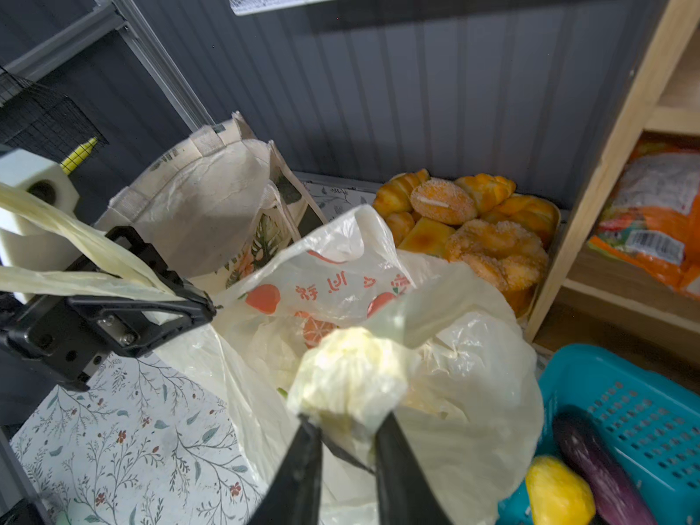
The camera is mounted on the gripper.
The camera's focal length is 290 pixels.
How far is the spot at (170, 440) away from the spot at (669, 168)? Use m.
=> 0.683 metres.
How far do you reckon the spot at (425, 233) is from the spot at (131, 204)? Use m.
=> 0.440 metres.
If you stretched a string from the spot at (215, 28) straight to the spot at (274, 61), how long would it be? Use m.
=> 0.127 metres.
